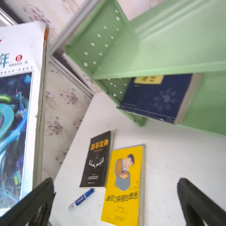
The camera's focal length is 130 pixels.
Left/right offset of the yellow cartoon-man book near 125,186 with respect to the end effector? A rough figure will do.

4 cm right

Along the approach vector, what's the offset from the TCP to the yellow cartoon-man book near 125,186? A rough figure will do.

20 cm

